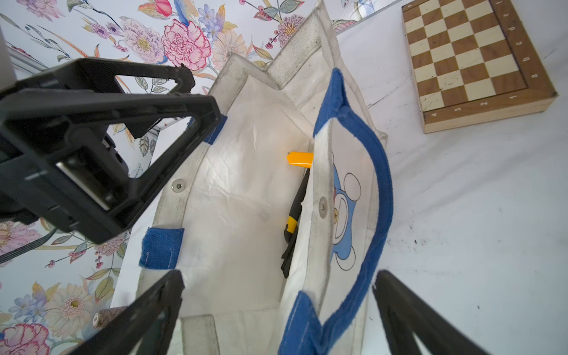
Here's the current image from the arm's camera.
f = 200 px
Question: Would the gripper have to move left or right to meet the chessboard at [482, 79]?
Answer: right

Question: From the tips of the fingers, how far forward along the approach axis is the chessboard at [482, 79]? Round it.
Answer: ~9in

